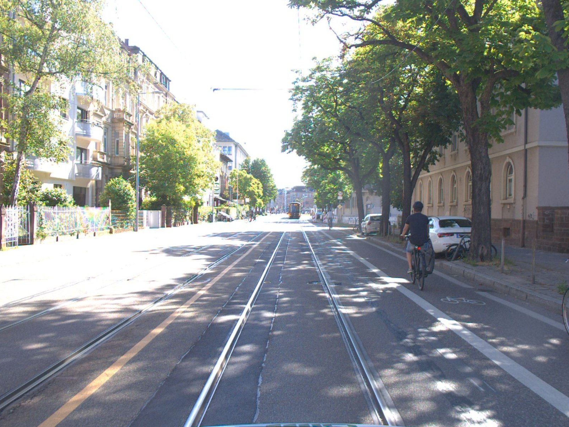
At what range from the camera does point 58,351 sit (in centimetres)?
635

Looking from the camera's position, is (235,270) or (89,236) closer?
(235,270)

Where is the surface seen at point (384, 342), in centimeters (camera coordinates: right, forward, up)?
(122, 705, -150)

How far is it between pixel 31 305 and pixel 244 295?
12.0 feet

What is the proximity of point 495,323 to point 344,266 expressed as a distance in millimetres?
8375

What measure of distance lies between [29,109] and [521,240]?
2252 centimetres

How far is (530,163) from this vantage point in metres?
23.9

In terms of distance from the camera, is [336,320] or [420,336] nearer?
[420,336]

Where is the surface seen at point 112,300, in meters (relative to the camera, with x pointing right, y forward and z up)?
(-2.97, 9.88, -1.44)

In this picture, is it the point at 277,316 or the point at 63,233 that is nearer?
the point at 277,316

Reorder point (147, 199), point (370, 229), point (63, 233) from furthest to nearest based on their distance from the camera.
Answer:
1. point (147, 199)
2. point (370, 229)
3. point (63, 233)

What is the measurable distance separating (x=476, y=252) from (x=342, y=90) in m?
19.7

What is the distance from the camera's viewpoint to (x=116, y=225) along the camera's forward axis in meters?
35.1

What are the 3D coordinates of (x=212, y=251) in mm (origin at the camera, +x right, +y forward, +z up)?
(-2779, 21994, -1396)

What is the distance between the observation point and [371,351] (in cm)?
663

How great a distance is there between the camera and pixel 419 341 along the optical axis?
699cm

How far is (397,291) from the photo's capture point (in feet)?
38.2

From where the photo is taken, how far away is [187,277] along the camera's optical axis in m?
13.7

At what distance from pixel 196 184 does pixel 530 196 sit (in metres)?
32.4

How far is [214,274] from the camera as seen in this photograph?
1420 cm

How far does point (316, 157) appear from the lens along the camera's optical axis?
49.3 m

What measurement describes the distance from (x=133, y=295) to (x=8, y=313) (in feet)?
7.59

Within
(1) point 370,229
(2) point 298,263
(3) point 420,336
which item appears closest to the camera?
(3) point 420,336
